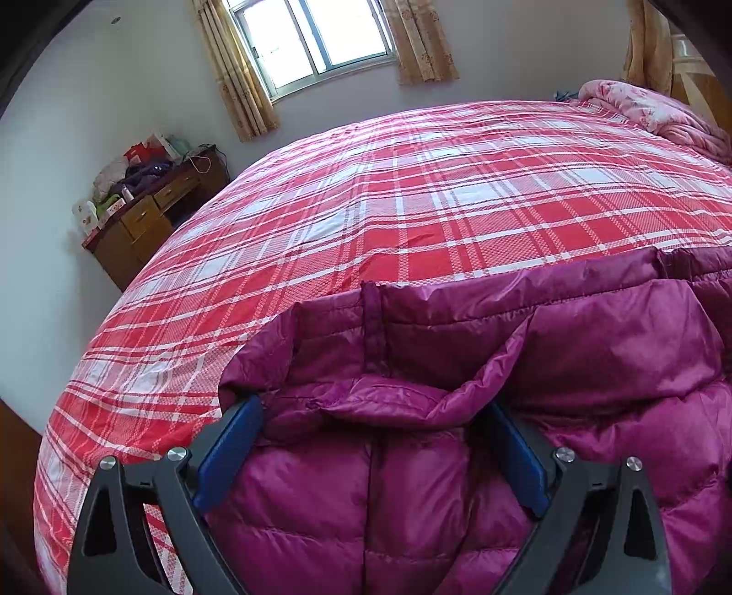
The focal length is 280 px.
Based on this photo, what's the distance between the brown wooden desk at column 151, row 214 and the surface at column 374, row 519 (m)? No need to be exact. Approximately 1.84 m
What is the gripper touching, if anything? The gripper's fingers are touching a puffy purple quilted garment.
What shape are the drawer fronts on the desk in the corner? Rectangular
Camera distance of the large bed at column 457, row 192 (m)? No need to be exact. Approximately 0.26 m
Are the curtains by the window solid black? No, the curtains are a beige or tan colour with a pattern.
